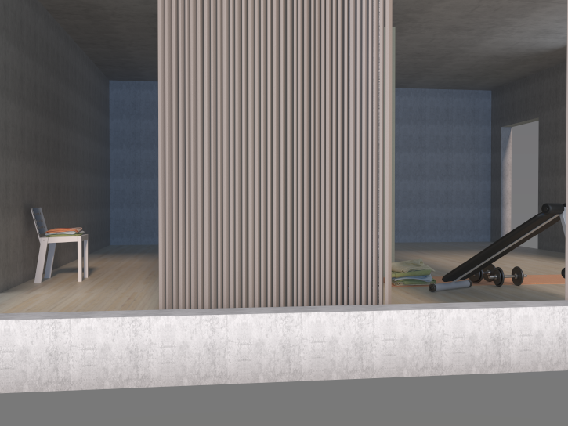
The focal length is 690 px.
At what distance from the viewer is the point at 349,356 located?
3166 mm

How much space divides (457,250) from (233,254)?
24.7 feet

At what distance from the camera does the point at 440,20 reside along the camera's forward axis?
7.65m

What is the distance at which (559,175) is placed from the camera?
9.98 m

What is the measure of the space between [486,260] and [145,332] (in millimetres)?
3347

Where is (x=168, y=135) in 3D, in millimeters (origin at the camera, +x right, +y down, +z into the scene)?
(-536, -360, 3281)

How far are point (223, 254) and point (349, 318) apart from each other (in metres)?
0.66

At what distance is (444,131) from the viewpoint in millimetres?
12431

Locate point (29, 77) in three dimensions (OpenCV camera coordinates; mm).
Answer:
(-2421, -1288, 6778)

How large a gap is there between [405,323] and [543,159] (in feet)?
26.8

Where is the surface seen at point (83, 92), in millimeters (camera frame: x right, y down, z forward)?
(-2693, -1630, 9533)

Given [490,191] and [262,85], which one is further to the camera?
[490,191]

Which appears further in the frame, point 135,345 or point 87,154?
point 87,154

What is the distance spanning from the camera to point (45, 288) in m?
6.14

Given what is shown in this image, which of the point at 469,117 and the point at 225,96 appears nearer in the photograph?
the point at 225,96

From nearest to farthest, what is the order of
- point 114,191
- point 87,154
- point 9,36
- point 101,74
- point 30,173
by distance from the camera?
point 9,36, point 30,173, point 87,154, point 101,74, point 114,191

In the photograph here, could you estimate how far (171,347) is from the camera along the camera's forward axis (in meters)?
3.09

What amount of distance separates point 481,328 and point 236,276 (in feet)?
3.87

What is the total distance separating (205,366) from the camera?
3103mm

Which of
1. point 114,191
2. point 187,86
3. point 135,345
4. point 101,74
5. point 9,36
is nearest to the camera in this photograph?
point 135,345

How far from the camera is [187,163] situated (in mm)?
3281

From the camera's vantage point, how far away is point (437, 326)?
320 centimetres

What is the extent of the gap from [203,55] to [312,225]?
0.96m
